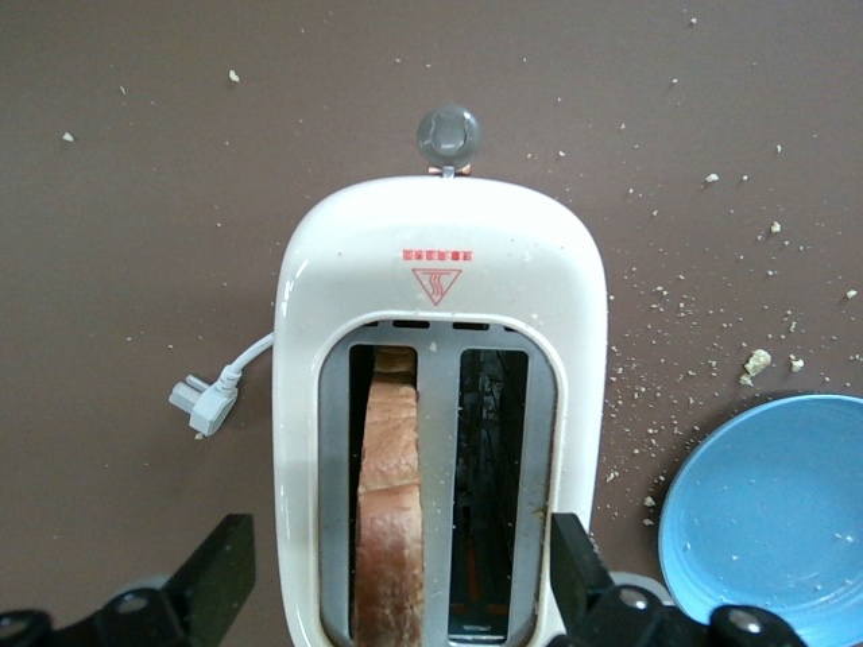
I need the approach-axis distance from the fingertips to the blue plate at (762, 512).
7.9 inches
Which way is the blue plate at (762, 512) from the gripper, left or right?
Right
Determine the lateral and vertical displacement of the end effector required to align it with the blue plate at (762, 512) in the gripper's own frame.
9.6 inches right and 3.4 inches down
